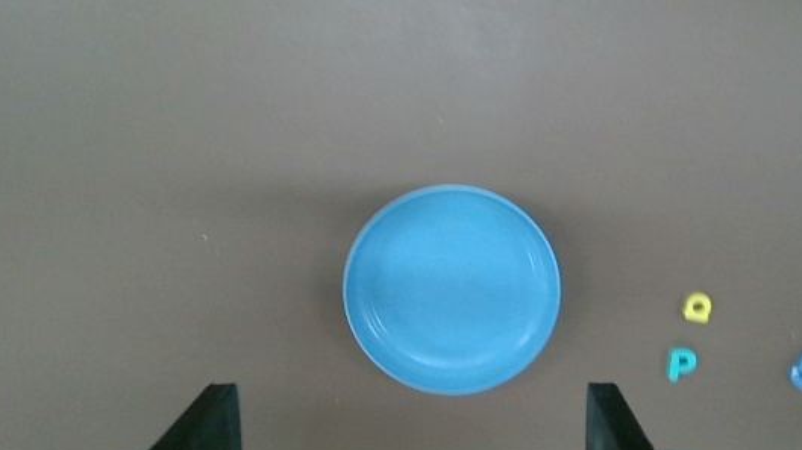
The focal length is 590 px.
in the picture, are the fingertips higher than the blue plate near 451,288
No.
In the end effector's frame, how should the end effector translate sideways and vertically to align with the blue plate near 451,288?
9 millimetres to the right, 79 millimetres down.
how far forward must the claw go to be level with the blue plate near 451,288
About 385 millimetres.
